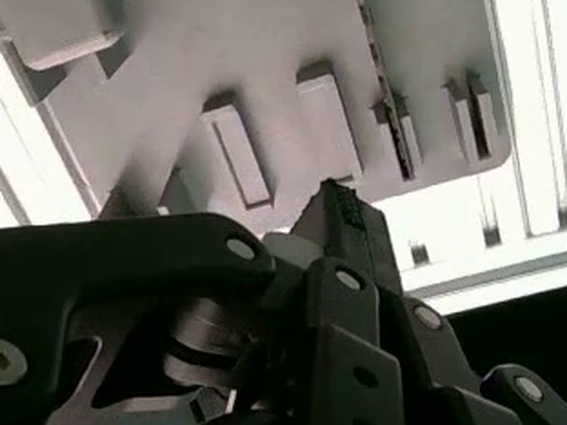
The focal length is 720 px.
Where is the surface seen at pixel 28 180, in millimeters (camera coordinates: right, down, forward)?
(-134, -16, 382)

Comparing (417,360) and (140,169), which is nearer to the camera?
(417,360)

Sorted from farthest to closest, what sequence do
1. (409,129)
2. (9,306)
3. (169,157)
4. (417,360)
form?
(169,157), (409,129), (417,360), (9,306)

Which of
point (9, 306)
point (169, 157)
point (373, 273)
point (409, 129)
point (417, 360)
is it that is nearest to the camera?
point (9, 306)

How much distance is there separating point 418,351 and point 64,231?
5.8 centimetres

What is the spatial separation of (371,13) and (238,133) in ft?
0.27

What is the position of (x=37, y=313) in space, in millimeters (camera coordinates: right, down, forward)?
(-29, 12, 84)

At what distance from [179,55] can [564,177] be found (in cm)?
20.3

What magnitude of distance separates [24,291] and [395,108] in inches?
10.50

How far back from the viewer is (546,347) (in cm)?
122.5

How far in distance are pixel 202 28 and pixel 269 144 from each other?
63 mm

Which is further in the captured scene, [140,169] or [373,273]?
[140,169]

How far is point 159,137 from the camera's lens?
360 mm

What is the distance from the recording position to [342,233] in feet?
0.48

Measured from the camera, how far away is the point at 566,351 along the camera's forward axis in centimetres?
119.6

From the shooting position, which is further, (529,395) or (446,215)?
(446,215)

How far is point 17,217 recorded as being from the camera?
0.39 meters

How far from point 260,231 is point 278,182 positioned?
3.1 cm

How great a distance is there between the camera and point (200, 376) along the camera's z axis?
112mm

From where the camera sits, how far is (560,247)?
1.274ft

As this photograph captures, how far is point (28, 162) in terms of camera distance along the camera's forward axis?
14.85 inches

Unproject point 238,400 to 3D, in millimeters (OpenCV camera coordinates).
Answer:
(-7, 29, 110)

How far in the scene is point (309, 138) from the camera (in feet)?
1.17
